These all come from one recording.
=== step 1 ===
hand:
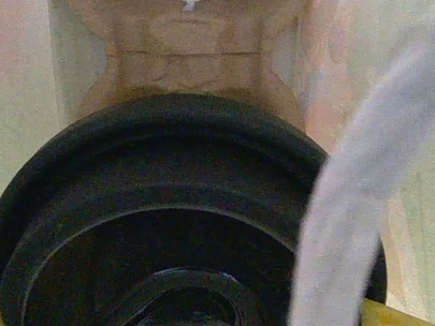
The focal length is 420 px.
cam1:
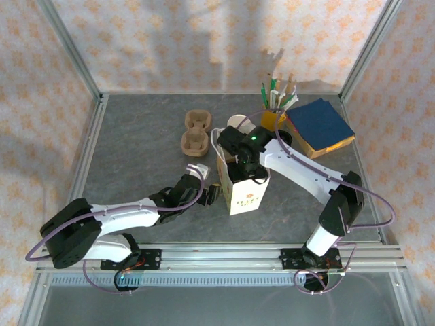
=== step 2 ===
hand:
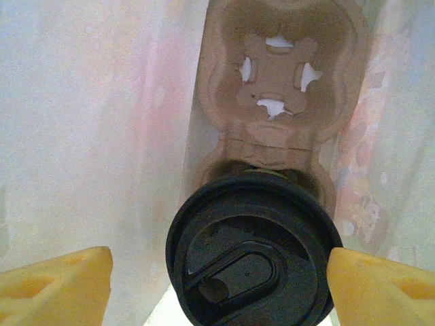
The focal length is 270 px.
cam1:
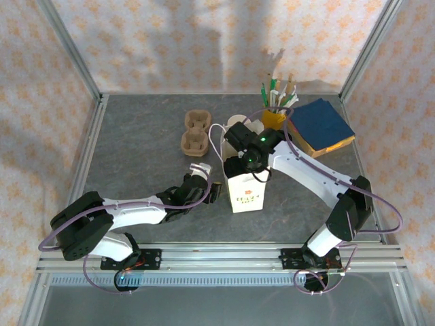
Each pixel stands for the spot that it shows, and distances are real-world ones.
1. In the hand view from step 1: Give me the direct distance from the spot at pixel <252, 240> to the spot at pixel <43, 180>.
Approx. 44 millimeters.
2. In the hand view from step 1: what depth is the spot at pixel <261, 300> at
Approx. 84 millimeters.
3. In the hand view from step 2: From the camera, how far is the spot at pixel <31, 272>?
Approx. 72 millimeters.
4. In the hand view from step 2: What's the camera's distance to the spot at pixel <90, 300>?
Approx. 79 millimeters.
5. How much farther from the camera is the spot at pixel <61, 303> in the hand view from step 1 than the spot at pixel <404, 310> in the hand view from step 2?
22 millimeters.
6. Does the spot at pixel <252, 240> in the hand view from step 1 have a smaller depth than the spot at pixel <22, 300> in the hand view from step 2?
No.
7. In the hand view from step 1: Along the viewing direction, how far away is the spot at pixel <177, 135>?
Approx. 84 millimeters.
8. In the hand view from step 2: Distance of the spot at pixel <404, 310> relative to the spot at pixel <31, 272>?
Approx. 93 millimeters.
